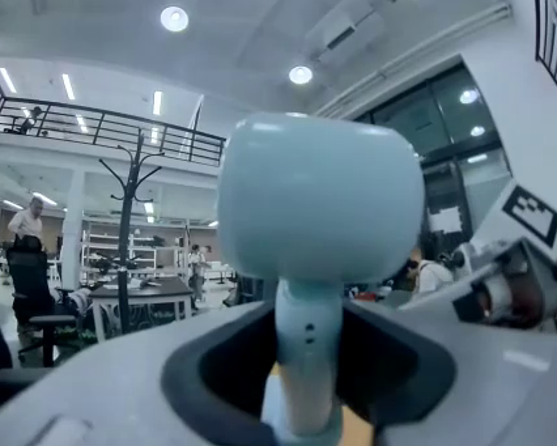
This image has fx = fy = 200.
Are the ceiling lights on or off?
The ceiling lights are on.

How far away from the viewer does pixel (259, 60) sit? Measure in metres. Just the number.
3.43

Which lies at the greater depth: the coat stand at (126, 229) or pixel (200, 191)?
pixel (200, 191)

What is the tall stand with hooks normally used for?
Hanging coats and hats

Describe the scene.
A pale blue, rounded object on a narrow stem fills the middle of the view, with dark gripper jaws around its lower part. Behind it is a bright, open workspace with desks, shelves, a black office chair and a few people. An upper level with a railing runs along the left, and round lights are set in the ceiling.

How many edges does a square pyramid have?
Eight

